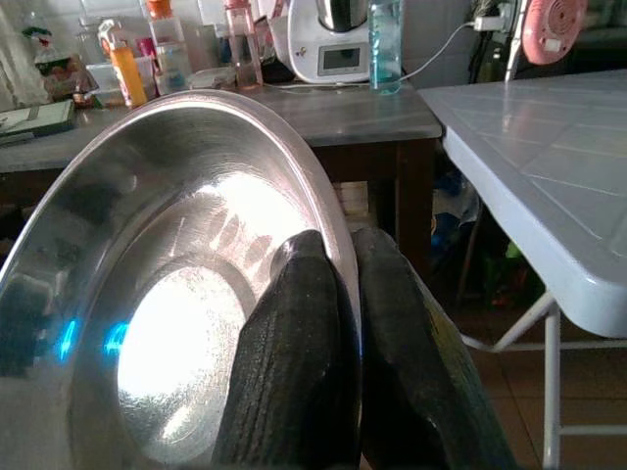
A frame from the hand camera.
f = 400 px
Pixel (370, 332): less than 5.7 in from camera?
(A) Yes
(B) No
(A) Yes

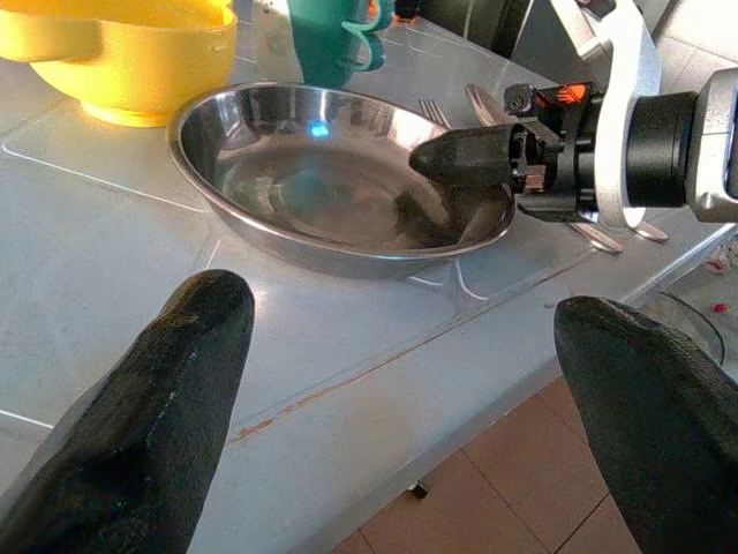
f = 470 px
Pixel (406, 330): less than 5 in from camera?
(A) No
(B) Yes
(A) No

